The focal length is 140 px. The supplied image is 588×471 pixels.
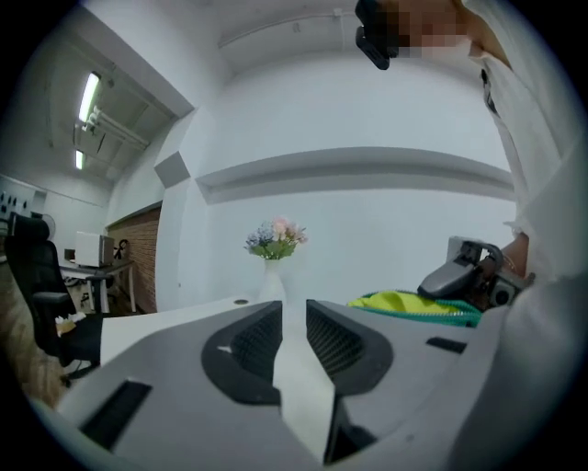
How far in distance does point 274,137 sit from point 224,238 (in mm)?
714

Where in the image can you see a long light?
[88,97]

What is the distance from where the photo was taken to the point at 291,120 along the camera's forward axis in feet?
2.22

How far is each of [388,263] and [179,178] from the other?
146.5cm

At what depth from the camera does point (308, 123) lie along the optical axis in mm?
644

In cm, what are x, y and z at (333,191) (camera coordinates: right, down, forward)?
(20.7, -23.6, 72.2)

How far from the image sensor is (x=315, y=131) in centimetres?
62.6

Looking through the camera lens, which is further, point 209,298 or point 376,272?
point 209,298

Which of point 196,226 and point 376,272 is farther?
point 196,226

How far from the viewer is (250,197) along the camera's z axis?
0.87m

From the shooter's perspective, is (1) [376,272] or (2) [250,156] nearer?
(1) [376,272]

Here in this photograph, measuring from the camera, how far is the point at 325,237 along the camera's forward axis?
704 millimetres

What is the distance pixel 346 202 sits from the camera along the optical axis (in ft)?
2.28

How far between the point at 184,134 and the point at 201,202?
53.9 centimetres

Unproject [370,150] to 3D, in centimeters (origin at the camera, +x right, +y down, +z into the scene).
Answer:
(36.2, -41.2, 56.4)

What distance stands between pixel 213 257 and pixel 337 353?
3.390 ft

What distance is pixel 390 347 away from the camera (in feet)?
0.14

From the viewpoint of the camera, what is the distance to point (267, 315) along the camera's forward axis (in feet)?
0.28
